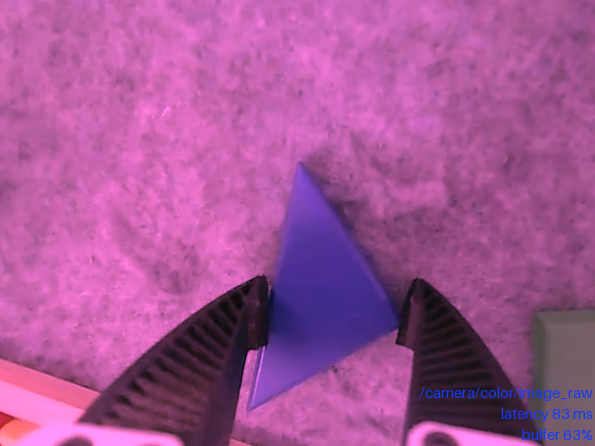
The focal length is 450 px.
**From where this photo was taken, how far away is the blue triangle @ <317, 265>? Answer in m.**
0.112

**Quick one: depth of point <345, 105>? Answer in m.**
0.107

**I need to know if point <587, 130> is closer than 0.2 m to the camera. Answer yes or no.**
yes

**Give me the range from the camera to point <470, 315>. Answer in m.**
0.116

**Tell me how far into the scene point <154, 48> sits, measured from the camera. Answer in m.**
0.108

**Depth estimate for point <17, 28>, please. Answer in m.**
0.110

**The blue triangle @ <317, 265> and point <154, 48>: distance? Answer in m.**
0.065

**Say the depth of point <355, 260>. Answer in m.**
0.111

